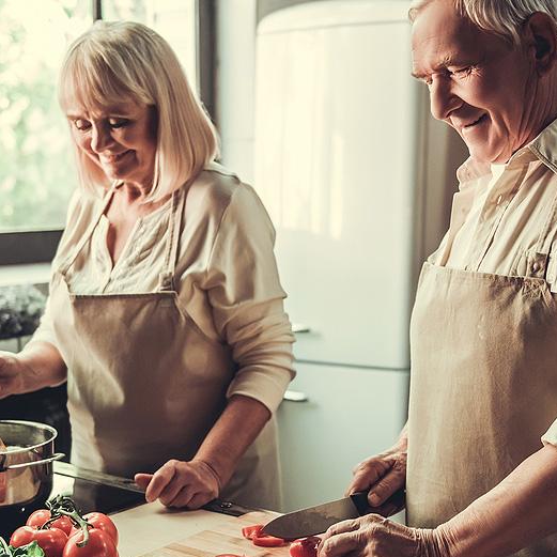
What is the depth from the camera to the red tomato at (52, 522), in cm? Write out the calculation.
Edges: (27, 518), (73, 526)
Physical size across the line of sight: about 6.0 cm
Size in pixels = sqrt((73 - 27)^2 + (526 - 518)^2) = 47 px
Focal length: about 990 px
Depth = focal length * physical size / size in pixels = 990 * 6.0 / 47 = 126.4 cm
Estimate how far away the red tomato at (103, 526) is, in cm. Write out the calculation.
Edges: (83, 515), (119, 539)
Physical size across the line of sight: about 5.3 cm
Size in pixels = sqrt((119 - 83)^2 + (539 - 515)^2) = 43 px
Depth = focal length * physical size / size in pixels = 990 * 5.3 / 43 = 122.0 cm
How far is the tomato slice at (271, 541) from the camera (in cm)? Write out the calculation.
Edges: (252, 541), (285, 542)
Physical size across the line of sight: about 4.3 cm
Size in pixels = sqrt((285 - 252)^2 + (542 - 541)^2) = 33 px
Depth = focal length * physical size / size in pixels = 990 * 4.3 / 33 = 129.0 cm
